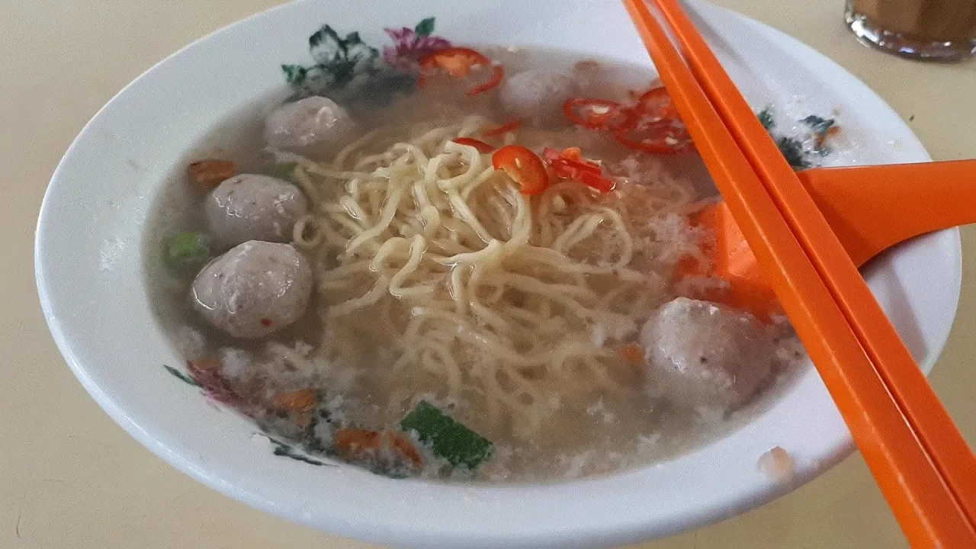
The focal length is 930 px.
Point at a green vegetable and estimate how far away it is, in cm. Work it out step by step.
Pixel: (447, 436)
Opposite edges: (409, 413), (487, 458)
Apparent size = sqrt((487 - 409)**2 + (458 - 413)**2) = 90 px
True size ~ 1.9 cm
Distance = focal length * true size / apparent size = 930 * 1.9 / 90 = 19.6 cm
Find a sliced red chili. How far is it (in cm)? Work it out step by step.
Pixel: (460, 66)
Opposite edges: (420, 59), (504, 75)
Apparent size = sqrt((504 - 420)**2 + (75 - 59)**2) = 86 px
True size ~ 2.7 cm
Distance = focal length * true size / apparent size = 930 * 2.7 / 86 = 29.2 cm
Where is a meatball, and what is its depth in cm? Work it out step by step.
Pixel: (706, 354)
Opposite edges: (641, 344), (772, 365)
Apparent size = sqrt((772 - 641)**2 + (365 - 344)**2) = 133 px
True size ~ 2.9 cm
Distance = focal length * true size / apparent size = 930 * 2.9 / 133 = 20.3 cm
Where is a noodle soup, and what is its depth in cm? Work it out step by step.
Pixel: (463, 271)
Opposite edges: (152, 237), (791, 330)
Apparent size = sqrt((791 - 152)**2 + (330 - 237)**2) = 646 px
True size ~ 16.0 cm
Distance = focal length * true size / apparent size = 930 * 16.0 / 646 = 23.0 cm
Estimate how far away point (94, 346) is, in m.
0.178
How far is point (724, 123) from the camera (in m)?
0.220
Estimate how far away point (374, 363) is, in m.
0.216
